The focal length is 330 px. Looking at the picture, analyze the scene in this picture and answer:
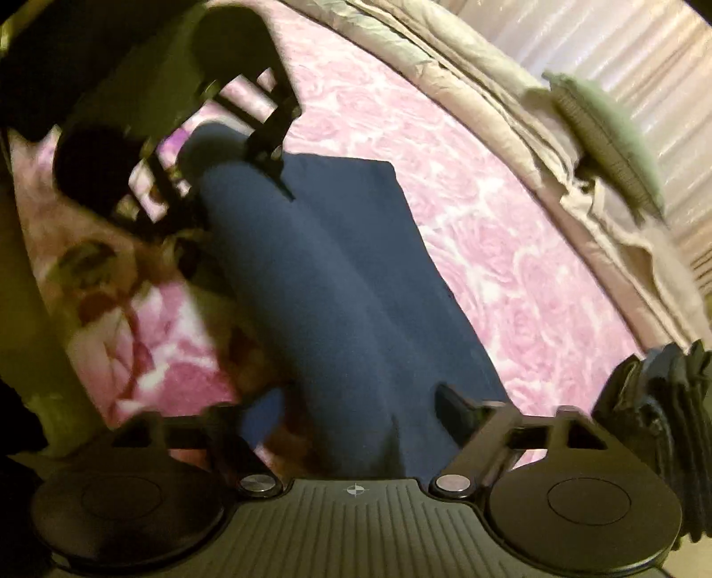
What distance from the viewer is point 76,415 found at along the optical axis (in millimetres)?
124

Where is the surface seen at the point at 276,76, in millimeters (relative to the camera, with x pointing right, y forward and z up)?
(-33, 118, 106)

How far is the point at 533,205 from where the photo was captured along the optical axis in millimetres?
534

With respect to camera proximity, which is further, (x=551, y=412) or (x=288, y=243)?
(x=551, y=412)

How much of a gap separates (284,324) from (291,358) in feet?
0.051

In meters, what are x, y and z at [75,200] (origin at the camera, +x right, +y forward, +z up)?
(-0.103, 0.087, 0.042)

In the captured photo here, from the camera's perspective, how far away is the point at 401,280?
0.840 ft

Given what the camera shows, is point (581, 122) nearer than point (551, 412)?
No

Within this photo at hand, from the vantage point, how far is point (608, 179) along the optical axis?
502 millimetres

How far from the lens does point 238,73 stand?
0.108 meters

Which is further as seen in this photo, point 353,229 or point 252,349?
point 353,229

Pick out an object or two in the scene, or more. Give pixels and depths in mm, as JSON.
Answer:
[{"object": "cushion", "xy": [610, 142], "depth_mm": 445}]

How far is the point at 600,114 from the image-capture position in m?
0.416

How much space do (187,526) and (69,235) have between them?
215 millimetres

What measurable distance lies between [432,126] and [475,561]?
58.4cm

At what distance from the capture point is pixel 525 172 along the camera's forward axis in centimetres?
53.4

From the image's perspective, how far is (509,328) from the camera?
1.030 ft

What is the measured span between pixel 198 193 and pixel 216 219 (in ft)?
0.063
